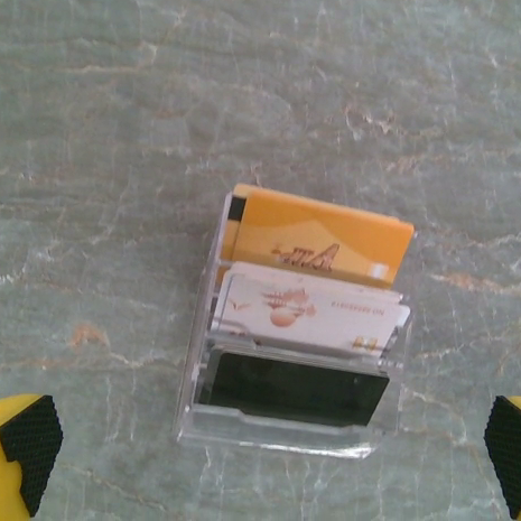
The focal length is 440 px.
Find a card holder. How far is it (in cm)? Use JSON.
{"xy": [270, 392], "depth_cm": 21.0}
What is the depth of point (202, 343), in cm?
21.6
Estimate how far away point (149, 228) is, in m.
0.26
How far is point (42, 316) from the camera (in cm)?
23.5
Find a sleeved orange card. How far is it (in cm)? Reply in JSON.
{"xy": [290, 232], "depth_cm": 21.6}
